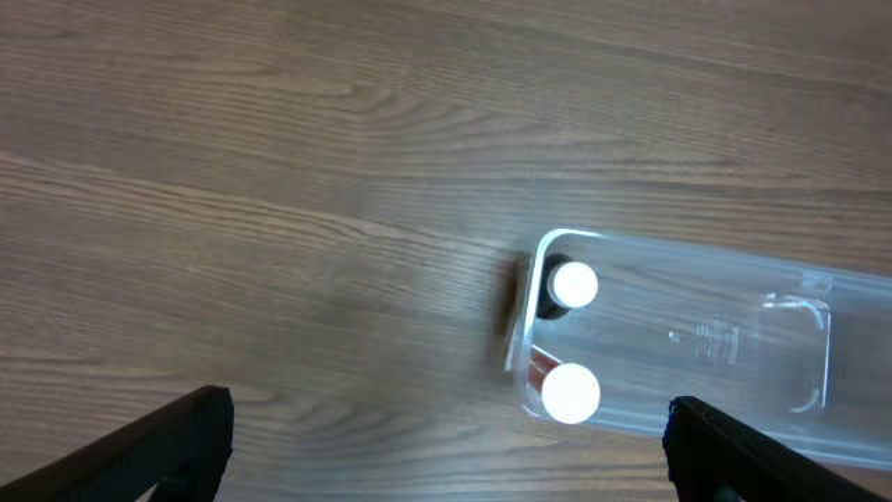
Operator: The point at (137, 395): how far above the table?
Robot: It's 0.0 inches up.
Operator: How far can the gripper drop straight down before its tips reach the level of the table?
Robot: The tips are 12.1 inches up.
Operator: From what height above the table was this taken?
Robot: The camera is at 15.9 inches.
